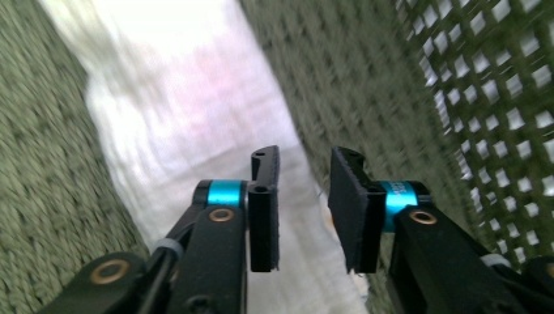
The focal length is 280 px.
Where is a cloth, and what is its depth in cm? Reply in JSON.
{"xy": [187, 106], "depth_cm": 12.8}
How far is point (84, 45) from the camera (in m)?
0.123
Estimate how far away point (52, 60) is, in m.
0.122
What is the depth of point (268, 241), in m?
0.078
